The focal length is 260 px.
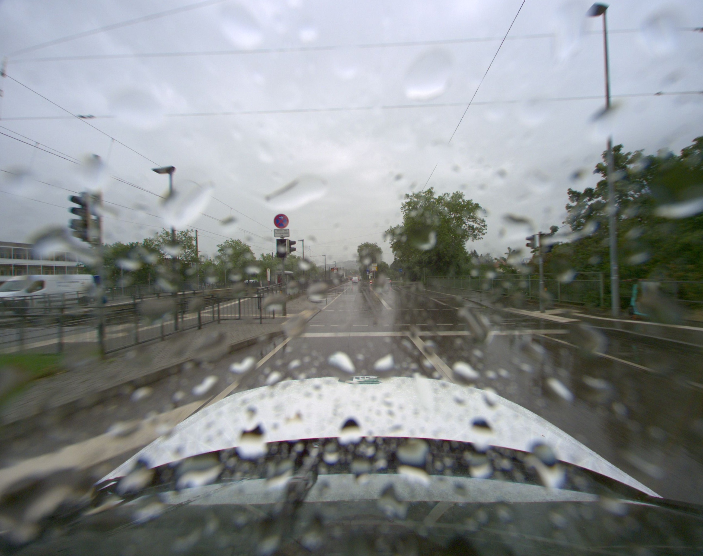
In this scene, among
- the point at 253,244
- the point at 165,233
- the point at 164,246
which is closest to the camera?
the point at 253,244

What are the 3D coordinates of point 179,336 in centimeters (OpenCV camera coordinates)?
(-435, 146, 646)

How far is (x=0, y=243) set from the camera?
64.2m

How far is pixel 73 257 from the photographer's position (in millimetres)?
79322

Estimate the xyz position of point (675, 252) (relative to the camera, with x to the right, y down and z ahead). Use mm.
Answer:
(11255, -832, 9285)

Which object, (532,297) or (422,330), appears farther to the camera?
(532,297)

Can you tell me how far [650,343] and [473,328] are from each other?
142 inches

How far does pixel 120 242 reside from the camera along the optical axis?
40353 millimetres

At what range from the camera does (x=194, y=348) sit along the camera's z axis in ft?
17.4

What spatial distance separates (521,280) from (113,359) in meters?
18.0

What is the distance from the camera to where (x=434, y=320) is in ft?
29.8

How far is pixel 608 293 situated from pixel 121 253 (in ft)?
159

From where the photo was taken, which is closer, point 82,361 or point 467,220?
point 82,361

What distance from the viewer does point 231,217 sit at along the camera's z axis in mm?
9927

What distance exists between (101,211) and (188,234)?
46.3 meters

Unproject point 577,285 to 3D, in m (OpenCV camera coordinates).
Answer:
(9.04, 0.38, 10.75)

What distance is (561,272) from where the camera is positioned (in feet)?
44.7

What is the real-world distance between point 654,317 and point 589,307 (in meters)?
2.00

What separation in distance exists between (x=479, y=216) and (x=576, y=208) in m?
19.1

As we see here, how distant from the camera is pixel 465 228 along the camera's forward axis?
109 ft

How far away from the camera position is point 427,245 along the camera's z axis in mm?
34601

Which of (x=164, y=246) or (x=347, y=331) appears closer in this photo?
(x=347, y=331)

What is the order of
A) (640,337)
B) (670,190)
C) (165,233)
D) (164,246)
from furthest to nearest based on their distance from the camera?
(165,233) → (164,246) → (670,190) → (640,337)
